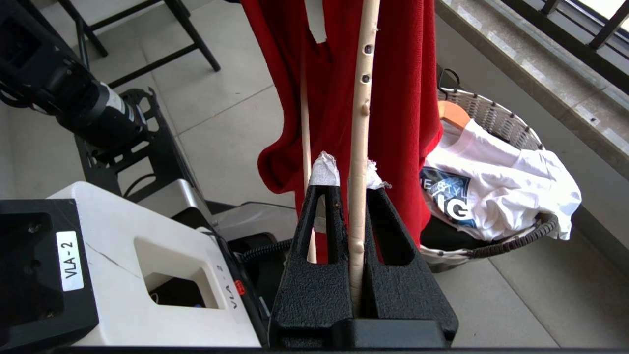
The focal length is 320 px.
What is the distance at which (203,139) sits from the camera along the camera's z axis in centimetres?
111.6

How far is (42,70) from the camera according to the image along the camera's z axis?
38.7 centimetres

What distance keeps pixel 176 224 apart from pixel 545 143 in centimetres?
83.9

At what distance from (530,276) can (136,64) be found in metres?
1.58

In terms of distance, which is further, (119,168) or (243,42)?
(243,42)

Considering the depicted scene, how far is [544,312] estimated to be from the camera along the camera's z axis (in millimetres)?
758

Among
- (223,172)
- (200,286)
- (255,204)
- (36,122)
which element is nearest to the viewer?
(200,286)

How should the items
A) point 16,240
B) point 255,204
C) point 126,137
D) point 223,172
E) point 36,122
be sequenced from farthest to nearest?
point 36,122 → point 223,172 → point 255,204 → point 126,137 → point 16,240

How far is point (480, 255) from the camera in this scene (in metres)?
0.50

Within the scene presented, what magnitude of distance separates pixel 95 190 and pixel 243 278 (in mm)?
260

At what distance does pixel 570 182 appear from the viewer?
519 mm

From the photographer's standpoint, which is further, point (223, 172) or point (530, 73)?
point (223, 172)

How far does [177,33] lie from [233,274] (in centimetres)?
131.3

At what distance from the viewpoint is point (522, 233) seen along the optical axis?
1.664ft

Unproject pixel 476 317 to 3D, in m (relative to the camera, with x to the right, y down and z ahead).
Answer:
(0.388, 0.342, 0.771)

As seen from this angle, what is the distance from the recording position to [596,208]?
0.74 meters

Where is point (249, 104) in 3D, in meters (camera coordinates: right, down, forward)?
(-0.244, -0.262, 1.155)

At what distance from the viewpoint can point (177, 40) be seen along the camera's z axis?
1366 millimetres

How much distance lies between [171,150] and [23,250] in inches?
13.47

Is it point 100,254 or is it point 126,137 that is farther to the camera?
point 126,137

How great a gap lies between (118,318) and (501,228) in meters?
0.53

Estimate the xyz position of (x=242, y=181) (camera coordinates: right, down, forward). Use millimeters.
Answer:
(-238, 15, 1024)

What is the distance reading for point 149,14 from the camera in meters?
1.47
